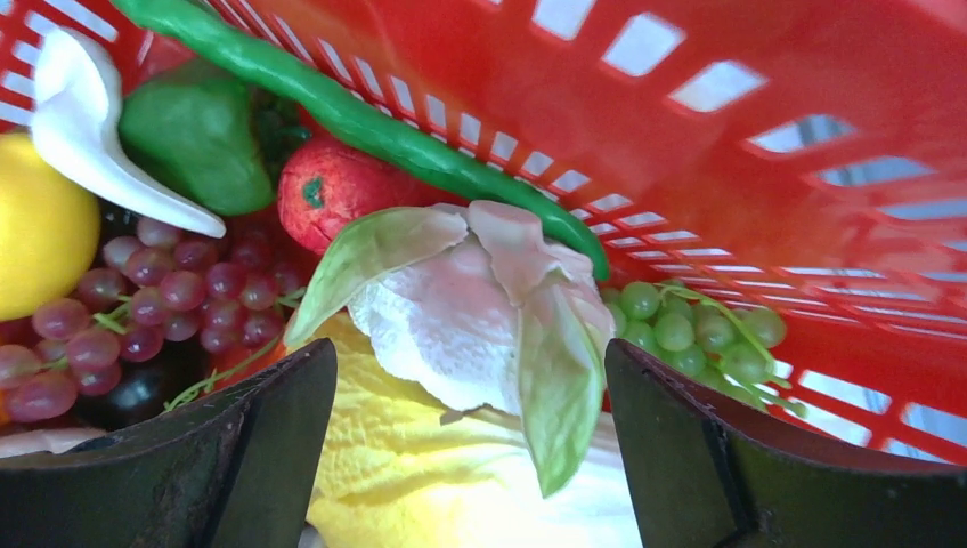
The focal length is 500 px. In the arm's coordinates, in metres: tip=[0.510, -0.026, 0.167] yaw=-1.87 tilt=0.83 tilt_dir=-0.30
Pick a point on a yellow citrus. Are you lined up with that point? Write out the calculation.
Yellow citrus: pixel (48, 208)
Where the gripper would land, going straight down: (472, 332)
Offset right in the image: about -0.176 m
Offset up in the image: about 0.046 m
Image right, in the arm's axes = (cos(yaw), sin(yaw)) = (cos(-1.87), sin(-1.87)) = (-0.295, -0.956)
Image up, in the arm's axes = (-sin(yaw), cos(yaw)) = (0.956, -0.295)
Move = offset right * image right + offset up * image up = -0.176 * (-0.295, -0.956) + 0.046 * (0.956, -0.295) = (0.096, 0.155) m
Goal = tip + move = (0.510, -0.026) + (0.096, 0.155) = (0.606, 0.129) m
Distance to move = sqrt(0.096^2 + 0.155^2) = 0.182 m
Lined up (within 0.02 m)? 0.182 >= 0.02, so no
